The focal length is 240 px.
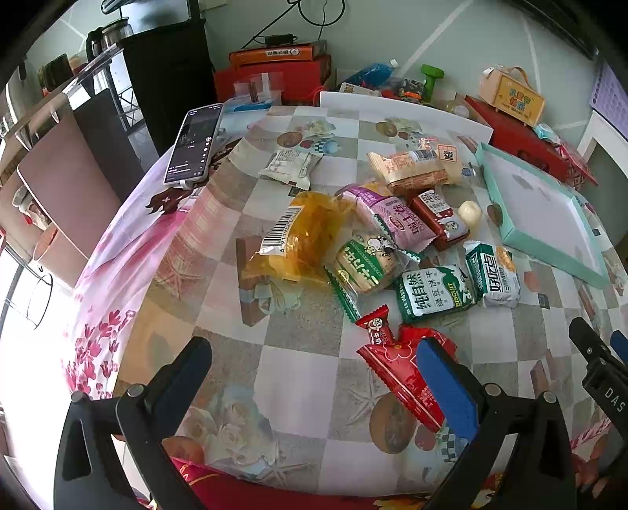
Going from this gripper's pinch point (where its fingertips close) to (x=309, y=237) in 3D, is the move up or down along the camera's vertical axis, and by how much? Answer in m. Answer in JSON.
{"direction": "up", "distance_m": 0.060}

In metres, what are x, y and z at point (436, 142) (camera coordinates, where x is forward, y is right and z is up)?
(0.272, 0.173, 0.180)

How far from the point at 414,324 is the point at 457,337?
47 millimetres

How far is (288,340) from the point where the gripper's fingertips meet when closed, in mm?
65

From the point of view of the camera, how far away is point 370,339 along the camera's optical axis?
7.36 inches

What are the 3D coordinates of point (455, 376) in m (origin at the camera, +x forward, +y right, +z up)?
(0.072, 0.053, -0.040)

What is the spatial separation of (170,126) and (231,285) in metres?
0.481

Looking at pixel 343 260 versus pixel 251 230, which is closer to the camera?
pixel 343 260

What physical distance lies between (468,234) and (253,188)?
10.17 inches

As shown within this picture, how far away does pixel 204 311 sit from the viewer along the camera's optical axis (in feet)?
0.625

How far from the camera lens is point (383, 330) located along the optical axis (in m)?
0.174

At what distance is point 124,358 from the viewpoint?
127mm

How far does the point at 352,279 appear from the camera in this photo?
0.190 meters

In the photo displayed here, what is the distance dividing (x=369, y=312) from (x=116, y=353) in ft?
0.814

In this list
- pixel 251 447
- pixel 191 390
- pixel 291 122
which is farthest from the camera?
pixel 291 122

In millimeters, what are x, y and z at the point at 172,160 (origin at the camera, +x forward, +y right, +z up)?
(302, -219, 172)

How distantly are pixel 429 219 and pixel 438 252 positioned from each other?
37 millimetres

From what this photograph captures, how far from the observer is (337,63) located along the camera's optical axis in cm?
55.5

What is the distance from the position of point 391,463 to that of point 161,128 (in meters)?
0.672

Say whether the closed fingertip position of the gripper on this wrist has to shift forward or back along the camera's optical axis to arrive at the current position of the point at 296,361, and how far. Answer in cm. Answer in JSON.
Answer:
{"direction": "forward", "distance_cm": 4.9}

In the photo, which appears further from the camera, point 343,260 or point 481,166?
point 481,166

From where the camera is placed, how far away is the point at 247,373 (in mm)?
174

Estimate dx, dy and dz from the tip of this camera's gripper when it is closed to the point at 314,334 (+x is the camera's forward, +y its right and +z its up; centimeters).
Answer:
(6.0, 0.2, -1.7)

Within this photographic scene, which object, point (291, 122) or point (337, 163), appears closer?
point (337, 163)

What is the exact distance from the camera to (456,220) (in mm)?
223

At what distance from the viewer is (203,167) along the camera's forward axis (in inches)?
11.51

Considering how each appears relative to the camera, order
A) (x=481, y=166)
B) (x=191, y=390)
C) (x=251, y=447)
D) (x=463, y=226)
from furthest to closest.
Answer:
1. (x=481, y=166)
2. (x=463, y=226)
3. (x=251, y=447)
4. (x=191, y=390)
